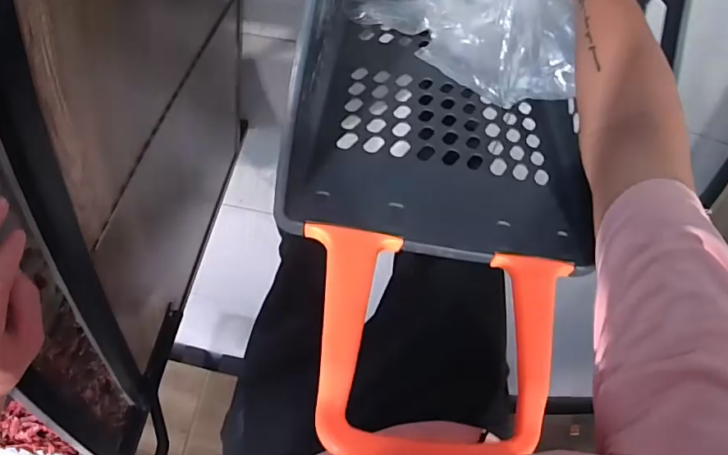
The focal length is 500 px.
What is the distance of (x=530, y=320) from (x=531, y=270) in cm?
6.0

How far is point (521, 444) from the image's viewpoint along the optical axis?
453 mm

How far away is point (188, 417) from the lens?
7.282 ft

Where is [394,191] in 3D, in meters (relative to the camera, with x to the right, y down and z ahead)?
(0.034, -0.039, 0.561)

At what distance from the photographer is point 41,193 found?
1.118 ft

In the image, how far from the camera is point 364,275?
0.508 meters

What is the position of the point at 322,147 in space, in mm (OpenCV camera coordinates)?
(-49, -93, 579)

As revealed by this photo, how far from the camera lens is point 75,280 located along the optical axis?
0.439 metres

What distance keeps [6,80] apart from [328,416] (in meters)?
0.383

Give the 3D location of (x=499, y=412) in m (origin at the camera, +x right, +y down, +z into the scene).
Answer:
(0.156, 0.207, 0.521)

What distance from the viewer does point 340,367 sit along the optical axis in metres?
0.459

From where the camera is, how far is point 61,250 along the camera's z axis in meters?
0.397

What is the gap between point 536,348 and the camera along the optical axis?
1.609 ft

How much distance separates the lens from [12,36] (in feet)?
0.794
